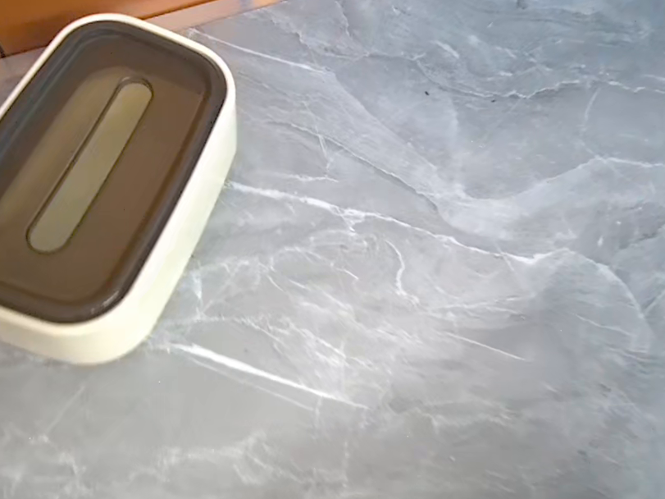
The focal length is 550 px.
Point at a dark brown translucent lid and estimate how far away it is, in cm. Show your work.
Location: (62, 199)
Edge pixels: (3, 305), (154, 33)
Size in the image = √((154 - 3)² + (305 - 33)²) = 311 px
Physical size ≈ 18.3 cm
Distance = focal length × physical size / size in the image = 550 × 18.3 / 311 = 32.4 cm
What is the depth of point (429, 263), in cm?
42.4
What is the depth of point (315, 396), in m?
0.365
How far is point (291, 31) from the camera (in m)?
0.487
